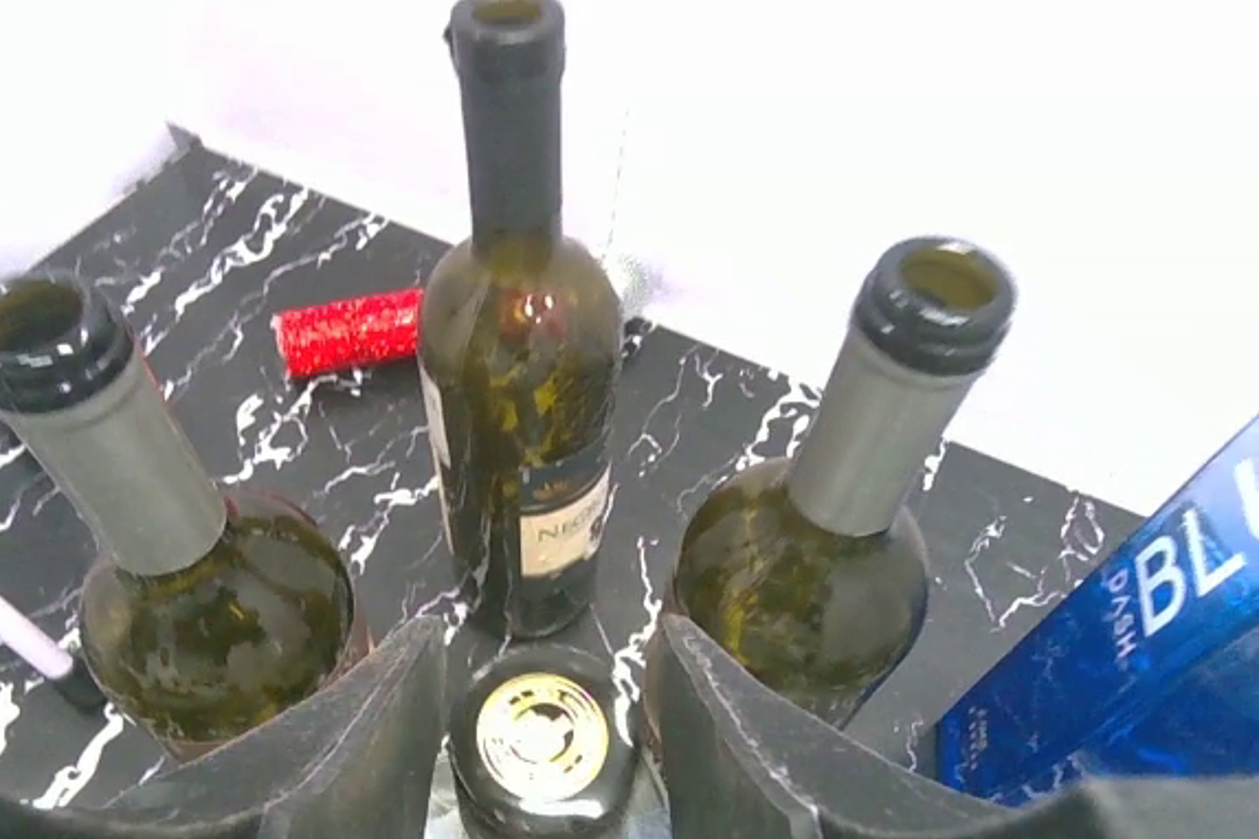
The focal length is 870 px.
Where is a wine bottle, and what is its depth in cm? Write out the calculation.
Position in the image: (519, 317)
Opposite edges: (423, 306), (620, 320)
Span in the image = sqrt((620 - 423)^2 + (320 - 306)^2) = 197 px
Actual span ≈ 6.8 cm
Depth = focal length * actual span / span in the image = 870 * 6.8 / 197 = 30.0 cm
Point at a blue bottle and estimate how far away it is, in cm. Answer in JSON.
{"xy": [1134, 681], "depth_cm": 26.3}
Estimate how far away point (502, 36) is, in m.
0.210
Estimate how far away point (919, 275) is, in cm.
16.5
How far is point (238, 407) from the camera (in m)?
0.523
